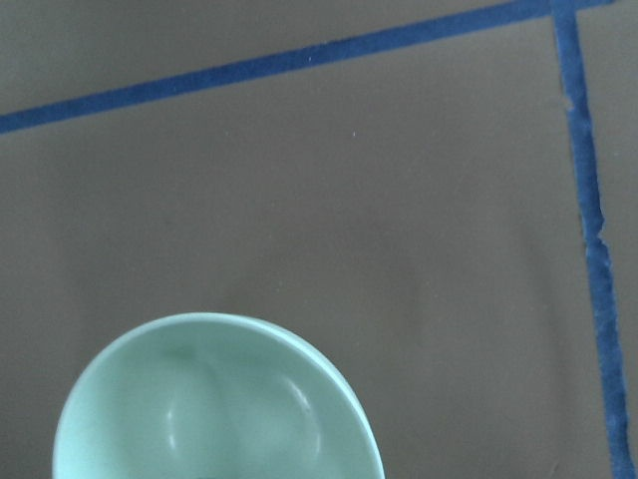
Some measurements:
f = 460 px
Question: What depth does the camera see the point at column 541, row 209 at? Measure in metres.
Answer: Around 0.207 m.

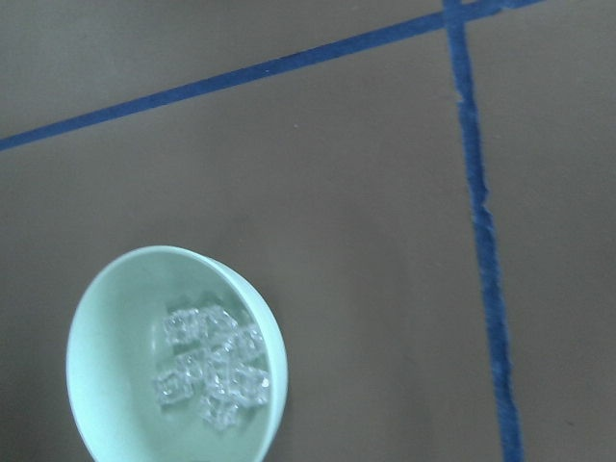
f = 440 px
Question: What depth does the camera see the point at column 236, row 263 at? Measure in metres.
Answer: Around 0.288 m.

